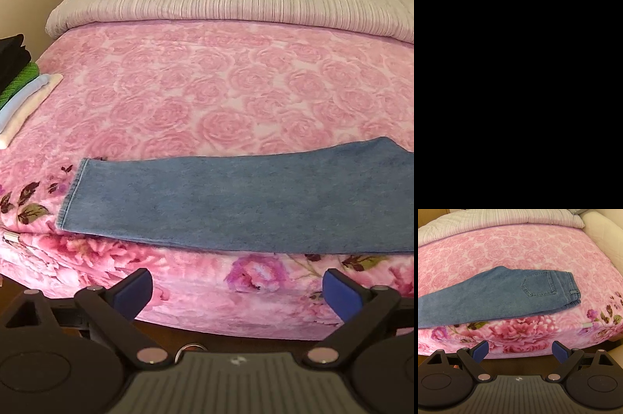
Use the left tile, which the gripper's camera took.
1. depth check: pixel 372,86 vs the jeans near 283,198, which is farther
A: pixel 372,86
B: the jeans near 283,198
A: pixel 372,86
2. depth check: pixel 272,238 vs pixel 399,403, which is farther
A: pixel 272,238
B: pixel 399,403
A: pixel 272,238
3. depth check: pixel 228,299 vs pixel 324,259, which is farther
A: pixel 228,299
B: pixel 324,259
A: pixel 228,299
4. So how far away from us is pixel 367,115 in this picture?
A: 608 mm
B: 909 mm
A: 608 mm
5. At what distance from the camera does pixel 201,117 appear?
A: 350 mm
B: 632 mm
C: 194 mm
B: 632 mm
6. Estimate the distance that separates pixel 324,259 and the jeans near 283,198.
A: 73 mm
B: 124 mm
B: 124 mm
